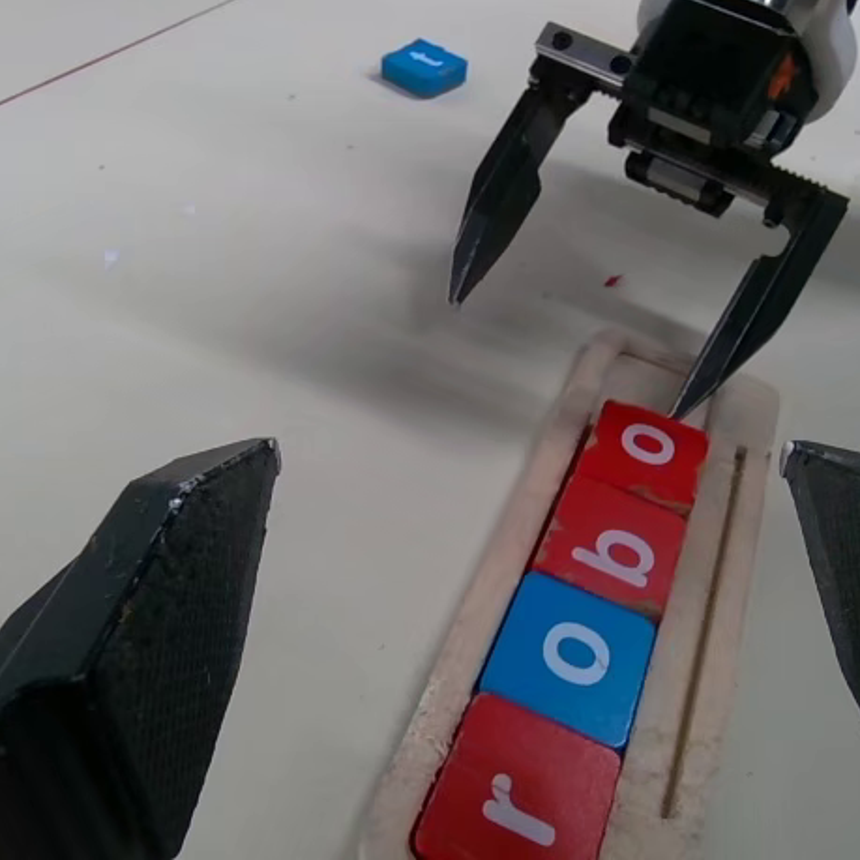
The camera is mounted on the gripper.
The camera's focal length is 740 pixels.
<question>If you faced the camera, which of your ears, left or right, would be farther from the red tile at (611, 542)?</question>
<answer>right</answer>
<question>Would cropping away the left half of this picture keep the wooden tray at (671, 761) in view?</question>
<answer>yes</answer>
